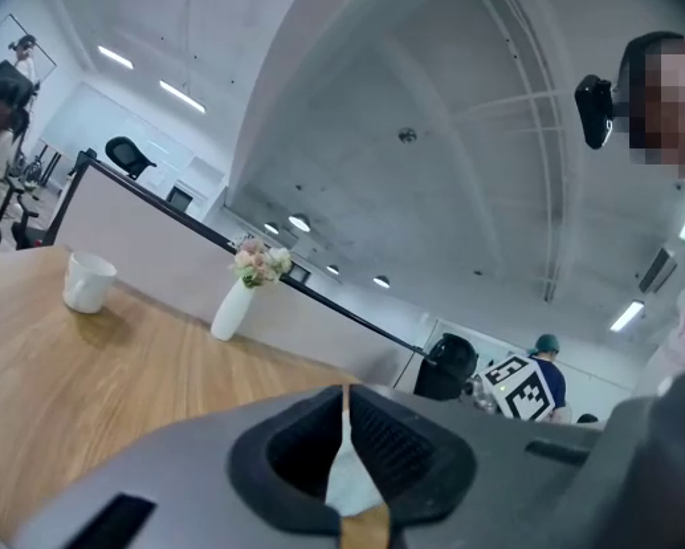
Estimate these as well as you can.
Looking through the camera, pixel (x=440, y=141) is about 2.1 m away.
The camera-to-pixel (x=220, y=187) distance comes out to 3.9 m.
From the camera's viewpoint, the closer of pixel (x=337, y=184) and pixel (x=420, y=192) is pixel (x=420, y=192).
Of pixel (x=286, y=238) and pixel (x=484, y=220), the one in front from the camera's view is pixel (x=484, y=220).
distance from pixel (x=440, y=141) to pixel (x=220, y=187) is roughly 4.3 m
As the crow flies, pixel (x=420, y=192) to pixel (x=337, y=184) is 1.7 m.
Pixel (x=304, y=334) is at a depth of 0.8 m.
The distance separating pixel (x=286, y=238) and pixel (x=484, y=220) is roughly 5.5 m.
